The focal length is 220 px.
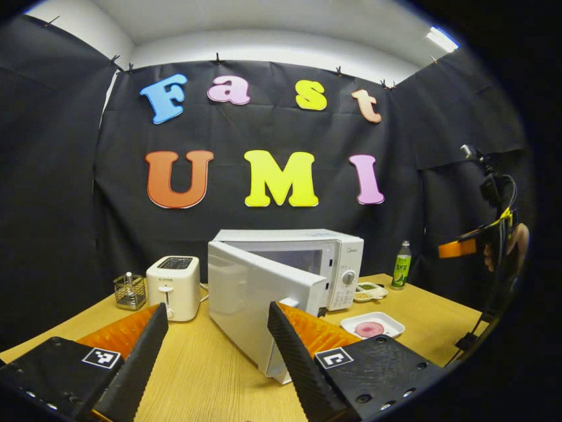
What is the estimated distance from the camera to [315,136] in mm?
951

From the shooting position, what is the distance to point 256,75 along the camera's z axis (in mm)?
907

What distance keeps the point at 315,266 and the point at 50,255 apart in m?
0.876

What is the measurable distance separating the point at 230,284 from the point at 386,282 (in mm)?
680

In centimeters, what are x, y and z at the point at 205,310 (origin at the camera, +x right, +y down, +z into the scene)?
(-19.5, 31.8, 50.4)

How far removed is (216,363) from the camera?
0.282 metres

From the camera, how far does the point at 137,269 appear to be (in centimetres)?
71.4

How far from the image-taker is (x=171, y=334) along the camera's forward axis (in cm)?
35.1

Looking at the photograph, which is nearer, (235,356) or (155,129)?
(235,356)

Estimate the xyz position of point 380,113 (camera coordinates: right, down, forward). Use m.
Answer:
(0.658, -0.658, 1.075)

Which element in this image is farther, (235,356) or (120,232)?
(120,232)

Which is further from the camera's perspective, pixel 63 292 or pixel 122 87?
pixel 122 87

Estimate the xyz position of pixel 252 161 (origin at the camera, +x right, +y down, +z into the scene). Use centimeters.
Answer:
(-11.2, -23.6, 86.6)

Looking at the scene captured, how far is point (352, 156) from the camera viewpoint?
98.0 centimetres

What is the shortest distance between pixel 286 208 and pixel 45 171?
96.4 centimetres

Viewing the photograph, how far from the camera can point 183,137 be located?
79.5 centimetres

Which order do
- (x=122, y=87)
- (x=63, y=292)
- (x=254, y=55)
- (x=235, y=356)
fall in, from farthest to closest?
1. (x=254, y=55)
2. (x=122, y=87)
3. (x=63, y=292)
4. (x=235, y=356)

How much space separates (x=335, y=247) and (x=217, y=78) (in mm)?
1024

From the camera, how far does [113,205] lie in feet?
2.227

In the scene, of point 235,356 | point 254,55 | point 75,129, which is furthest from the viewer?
point 254,55

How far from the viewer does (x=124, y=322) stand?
83mm

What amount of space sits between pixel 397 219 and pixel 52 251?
1.542 meters

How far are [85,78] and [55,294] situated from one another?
1064mm
